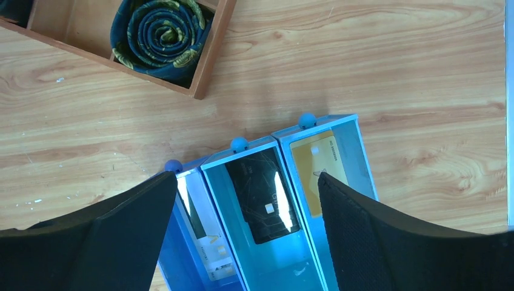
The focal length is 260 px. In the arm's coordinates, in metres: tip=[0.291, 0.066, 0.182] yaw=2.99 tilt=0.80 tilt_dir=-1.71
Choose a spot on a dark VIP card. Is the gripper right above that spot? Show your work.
Dark VIP card: pixel (263, 193)
Where the gripper would land: (249, 158)
Error right in the picture ≈ 0.015 m
Error up in the picture ≈ -0.050 m
Picture right, in the arm's axes = (cos(yaw), sin(yaw)) = (cos(2.99), sin(2.99)) = (-0.989, 0.151)
Picture up, in the arm's axes = (-sin(yaw), cos(yaw)) = (-0.151, -0.989)
Move = error right × picture right + error up × picture up = 0.015 × (-0.989, 0.151) + (-0.050) × (-0.151, -0.989) = (-0.007, 0.052) m
New position = tip + move = (0.291, 0.066) + (-0.007, 0.052) = (0.284, 0.118) m
Length of the move = √((-0.007)² + 0.052²) = 0.052 m
Lined up (within 0.02 m)? 0.052 ≥ 0.02, so no
